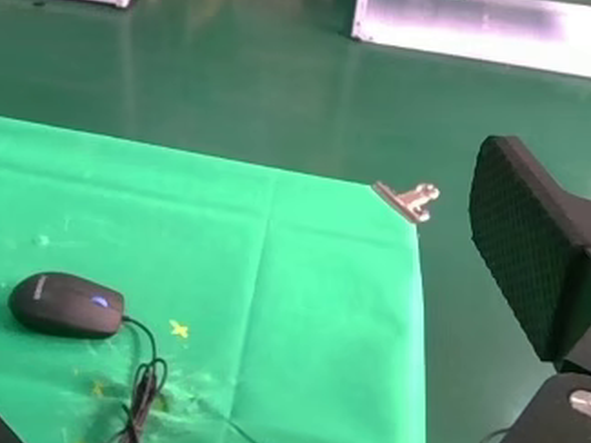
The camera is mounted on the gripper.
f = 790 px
Q1. Would a gripper nudging the mouse straight to the image's closest side edge push it right or left?
A1. left

Q2. Does dragging the mouse leftward take it away from the middle of the image?
A2. yes

